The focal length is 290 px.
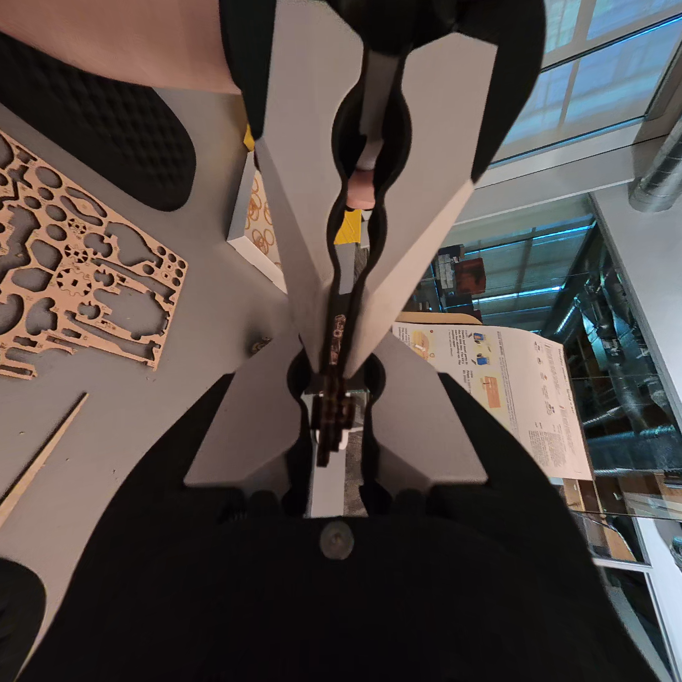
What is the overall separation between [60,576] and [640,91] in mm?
4189

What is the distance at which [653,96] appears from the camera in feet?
7.98

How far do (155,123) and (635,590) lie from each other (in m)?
5.20

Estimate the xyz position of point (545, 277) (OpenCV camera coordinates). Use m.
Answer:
(3.379, -1.046, 4.721)

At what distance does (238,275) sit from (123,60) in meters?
0.26

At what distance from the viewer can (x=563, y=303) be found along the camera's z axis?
499.9cm

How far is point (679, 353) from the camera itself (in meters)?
2.15

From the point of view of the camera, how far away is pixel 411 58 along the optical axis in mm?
79

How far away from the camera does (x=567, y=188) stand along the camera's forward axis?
2.83 m

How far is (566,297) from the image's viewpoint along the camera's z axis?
15.818ft

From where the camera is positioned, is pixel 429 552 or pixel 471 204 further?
pixel 471 204

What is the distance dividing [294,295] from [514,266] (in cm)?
536.7

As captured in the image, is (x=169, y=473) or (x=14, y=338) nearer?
(x=169, y=473)

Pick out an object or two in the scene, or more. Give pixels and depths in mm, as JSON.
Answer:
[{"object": "punched-out wooden sheet", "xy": [92, 280], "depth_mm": 248}, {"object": "tabletop", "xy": [221, 332], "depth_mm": 380}, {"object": "instruction sheet", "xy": [517, 406], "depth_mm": 535}]

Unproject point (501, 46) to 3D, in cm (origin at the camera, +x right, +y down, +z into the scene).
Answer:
(4.5, -8.3, 8.0)

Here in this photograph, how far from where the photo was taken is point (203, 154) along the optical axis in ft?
1.26

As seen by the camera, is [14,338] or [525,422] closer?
[14,338]

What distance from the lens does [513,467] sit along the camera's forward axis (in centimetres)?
6.6
